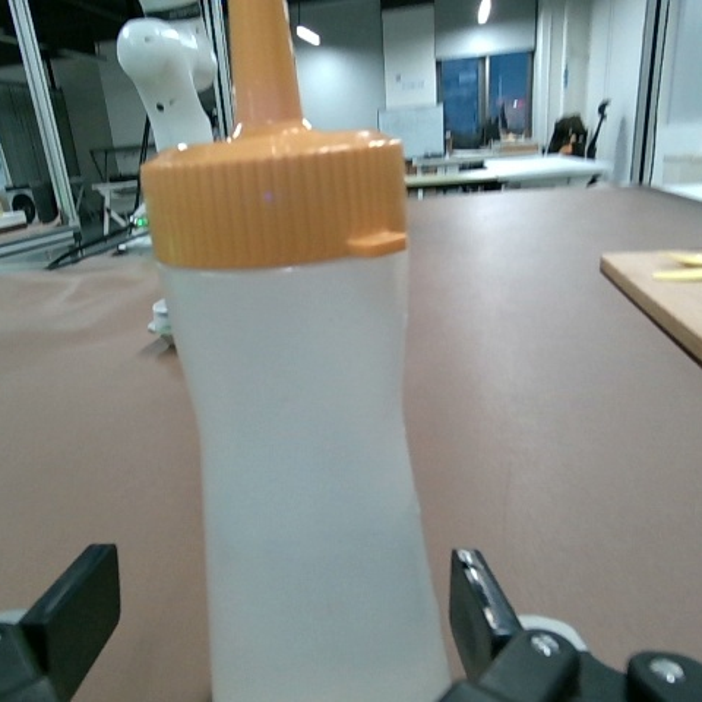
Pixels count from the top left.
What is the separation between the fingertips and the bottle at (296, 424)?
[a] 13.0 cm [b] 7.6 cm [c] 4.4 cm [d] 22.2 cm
b
